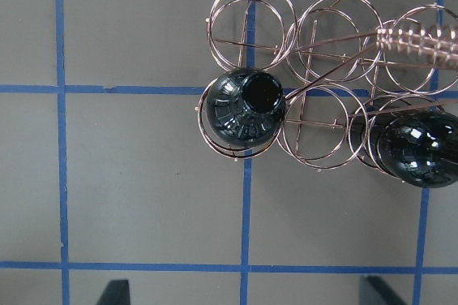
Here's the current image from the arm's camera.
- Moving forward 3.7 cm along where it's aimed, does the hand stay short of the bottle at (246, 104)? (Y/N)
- Y
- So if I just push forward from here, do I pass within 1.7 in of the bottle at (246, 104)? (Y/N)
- N
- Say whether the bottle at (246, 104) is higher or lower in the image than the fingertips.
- higher
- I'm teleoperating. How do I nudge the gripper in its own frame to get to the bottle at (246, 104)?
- 0.8 cm to the right, then 7.8 cm up, then 8.2 cm forward
